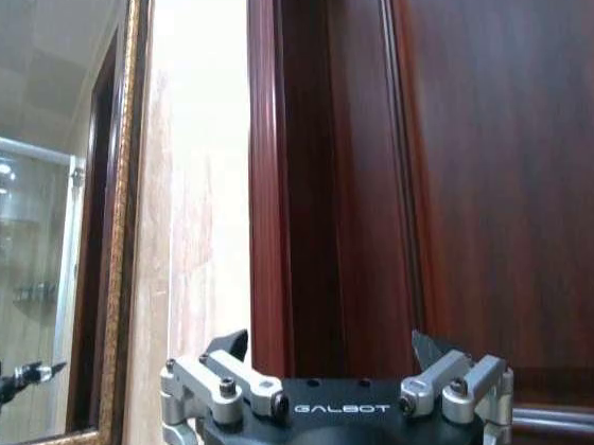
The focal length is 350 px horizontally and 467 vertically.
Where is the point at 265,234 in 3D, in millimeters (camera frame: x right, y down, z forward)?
(-46, 13, 505)

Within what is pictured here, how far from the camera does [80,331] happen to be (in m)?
1.475

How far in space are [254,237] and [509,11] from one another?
0.384 metres

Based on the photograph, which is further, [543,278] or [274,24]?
[274,24]

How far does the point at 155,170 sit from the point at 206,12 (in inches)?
12.25

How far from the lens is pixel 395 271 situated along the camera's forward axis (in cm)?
44.1

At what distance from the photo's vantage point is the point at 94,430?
0.660 metres

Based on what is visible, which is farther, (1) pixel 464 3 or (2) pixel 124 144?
(2) pixel 124 144

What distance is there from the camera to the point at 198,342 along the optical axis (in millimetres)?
665

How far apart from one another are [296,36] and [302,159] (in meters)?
0.166

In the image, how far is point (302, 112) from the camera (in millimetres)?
547

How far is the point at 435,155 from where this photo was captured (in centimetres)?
41.6

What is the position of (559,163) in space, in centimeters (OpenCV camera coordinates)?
(24.8, -4.2, 31.3)

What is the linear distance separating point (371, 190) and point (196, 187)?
1.431ft

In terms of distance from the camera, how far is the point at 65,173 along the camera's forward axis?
80.05 inches

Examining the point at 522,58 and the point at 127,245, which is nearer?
the point at 522,58

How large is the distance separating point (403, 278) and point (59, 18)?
195.1cm

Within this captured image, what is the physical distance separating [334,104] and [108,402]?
611mm

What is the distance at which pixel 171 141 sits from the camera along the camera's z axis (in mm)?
910

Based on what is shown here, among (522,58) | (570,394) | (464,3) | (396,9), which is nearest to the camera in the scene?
(570,394)

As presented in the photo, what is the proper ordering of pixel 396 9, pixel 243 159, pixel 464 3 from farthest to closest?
pixel 243 159
pixel 396 9
pixel 464 3

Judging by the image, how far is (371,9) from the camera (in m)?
0.528

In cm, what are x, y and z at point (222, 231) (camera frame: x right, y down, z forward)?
(-13.9, 1.2, 64.6)
